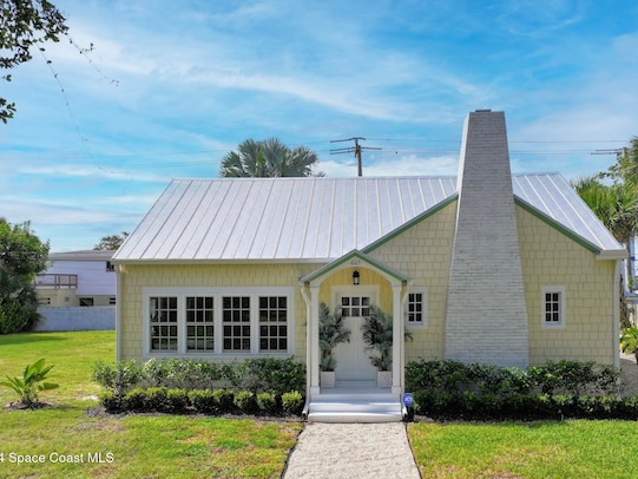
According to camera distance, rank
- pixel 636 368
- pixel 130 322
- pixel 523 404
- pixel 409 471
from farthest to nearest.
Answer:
pixel 636 368 → pixel 130 322 → pixel 523 404 → pixel 409 471

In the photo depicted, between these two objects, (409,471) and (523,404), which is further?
(523,404)

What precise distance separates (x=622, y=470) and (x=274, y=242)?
8320 millimetres

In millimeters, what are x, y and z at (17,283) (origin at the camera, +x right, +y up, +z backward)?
(-16685, -2445, -31282)

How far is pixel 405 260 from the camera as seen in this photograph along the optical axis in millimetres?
12658

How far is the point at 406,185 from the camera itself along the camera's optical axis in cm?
1551

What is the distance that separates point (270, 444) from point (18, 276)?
28.0 meters

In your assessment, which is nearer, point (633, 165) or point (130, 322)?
point (130, 322)

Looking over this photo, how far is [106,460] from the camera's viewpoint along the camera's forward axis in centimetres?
855

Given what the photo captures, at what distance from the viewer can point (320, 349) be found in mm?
12321

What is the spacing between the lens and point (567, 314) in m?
12.1

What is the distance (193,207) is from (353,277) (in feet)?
16.8

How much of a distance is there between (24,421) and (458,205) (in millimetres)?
9873

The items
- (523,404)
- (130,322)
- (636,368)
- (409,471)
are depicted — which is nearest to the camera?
(409,471)

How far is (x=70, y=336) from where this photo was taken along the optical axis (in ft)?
92.5

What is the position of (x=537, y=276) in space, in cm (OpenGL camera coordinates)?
(492, -84, -1228)

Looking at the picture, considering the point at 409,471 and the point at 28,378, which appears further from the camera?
the point at 28,378

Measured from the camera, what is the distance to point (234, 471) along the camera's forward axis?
7988mm

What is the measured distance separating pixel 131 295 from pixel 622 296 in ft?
59.5

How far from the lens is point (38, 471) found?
26.9 feet

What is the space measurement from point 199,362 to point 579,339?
849 cm

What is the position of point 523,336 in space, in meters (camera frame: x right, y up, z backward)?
(4.43, -2.11, -11.84)

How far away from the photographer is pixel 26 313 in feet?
102
